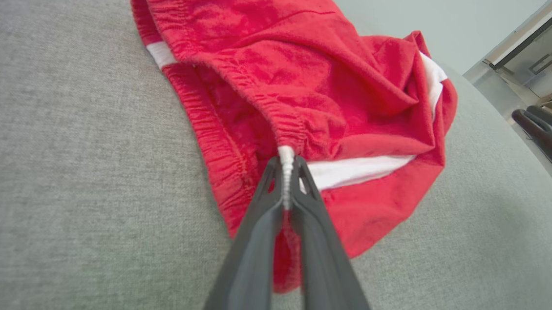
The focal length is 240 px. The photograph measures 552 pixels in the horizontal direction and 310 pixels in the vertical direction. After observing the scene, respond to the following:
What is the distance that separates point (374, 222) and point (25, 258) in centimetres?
15.9

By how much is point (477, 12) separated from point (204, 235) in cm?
107.3

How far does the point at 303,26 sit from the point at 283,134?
81mm

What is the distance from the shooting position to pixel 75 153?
0.102 metres

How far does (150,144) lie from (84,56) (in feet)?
0.210

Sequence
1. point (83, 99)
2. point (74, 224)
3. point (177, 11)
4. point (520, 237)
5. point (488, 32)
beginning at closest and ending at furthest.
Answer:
point (74, 224)
point (83, 99)
point (177, 11)
point (520, 237)
point (488, 32)

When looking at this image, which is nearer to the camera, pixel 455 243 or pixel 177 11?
pixel 177 11

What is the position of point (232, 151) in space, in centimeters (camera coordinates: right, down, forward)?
(-2.3, -0.2, 13.2)

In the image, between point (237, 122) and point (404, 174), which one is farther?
point (404, 174)

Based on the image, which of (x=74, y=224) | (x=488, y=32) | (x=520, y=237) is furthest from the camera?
(x=488, y=32)

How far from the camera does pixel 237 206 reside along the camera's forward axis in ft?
0.379

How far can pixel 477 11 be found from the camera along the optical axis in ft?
2.414

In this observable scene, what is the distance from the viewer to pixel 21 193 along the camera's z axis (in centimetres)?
8.8

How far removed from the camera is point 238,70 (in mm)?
132

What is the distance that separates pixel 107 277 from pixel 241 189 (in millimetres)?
63

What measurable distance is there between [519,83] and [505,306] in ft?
15.431

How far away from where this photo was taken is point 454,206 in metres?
0.203

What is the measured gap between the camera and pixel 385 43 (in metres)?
0.201

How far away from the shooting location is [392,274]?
144 millimetres

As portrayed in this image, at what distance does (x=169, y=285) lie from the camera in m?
0.096

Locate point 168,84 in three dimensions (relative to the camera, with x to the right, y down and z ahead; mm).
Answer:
(-63, -42, 140)

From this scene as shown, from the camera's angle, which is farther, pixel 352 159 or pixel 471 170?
pixel 471 170

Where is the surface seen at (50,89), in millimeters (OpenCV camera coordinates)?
(-107, -31, 109)
